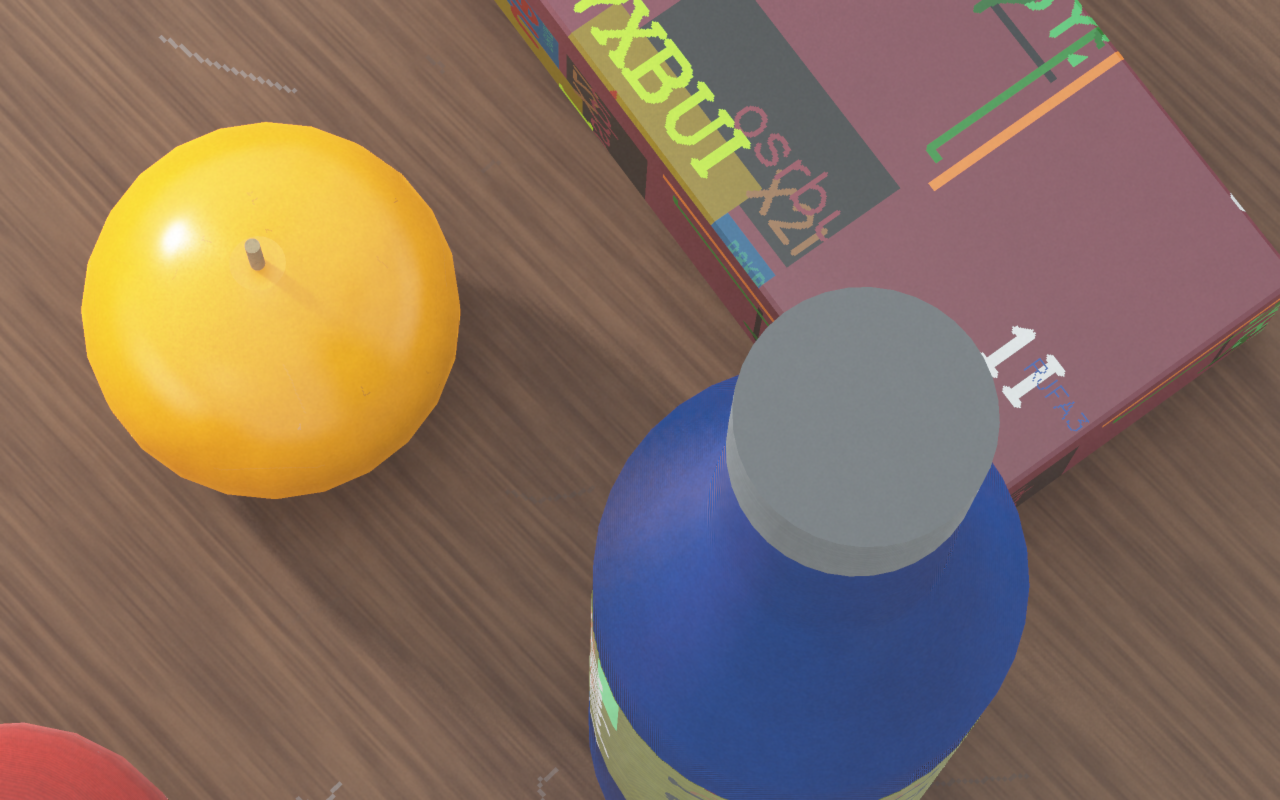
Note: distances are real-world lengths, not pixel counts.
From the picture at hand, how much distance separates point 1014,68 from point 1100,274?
3.9cm

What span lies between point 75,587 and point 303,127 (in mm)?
93

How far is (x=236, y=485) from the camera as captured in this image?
23.48 inches

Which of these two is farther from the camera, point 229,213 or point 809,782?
point 229,213

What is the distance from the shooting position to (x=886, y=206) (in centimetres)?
60.9

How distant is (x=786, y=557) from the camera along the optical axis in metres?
0.415

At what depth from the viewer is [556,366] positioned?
637 mm

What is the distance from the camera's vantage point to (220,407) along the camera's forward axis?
0.581 meters

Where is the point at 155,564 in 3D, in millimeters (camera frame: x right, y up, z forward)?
(-85, -29, 627)

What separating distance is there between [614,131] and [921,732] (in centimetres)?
18.6

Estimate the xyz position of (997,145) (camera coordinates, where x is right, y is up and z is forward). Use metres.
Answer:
(0.062, 0.044, 0.612)

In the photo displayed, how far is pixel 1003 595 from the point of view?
0.475m

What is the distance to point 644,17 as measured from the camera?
0.616 m

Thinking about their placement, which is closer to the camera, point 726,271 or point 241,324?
point 241,324

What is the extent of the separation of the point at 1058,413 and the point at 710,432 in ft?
0.492

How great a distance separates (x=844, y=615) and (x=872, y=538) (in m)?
0.040

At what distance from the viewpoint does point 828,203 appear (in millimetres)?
609

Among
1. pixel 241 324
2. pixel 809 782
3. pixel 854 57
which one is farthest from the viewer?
pixel 854 57

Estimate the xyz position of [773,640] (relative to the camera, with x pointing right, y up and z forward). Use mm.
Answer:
(17, -30, 449)

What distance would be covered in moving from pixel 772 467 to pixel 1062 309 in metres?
0.218

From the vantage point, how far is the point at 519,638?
625 millimetres

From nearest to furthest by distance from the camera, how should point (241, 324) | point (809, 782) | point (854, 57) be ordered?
point (809, 782)
point (241, 324)
point (854, 57)

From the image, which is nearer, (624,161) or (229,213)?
(229,213)
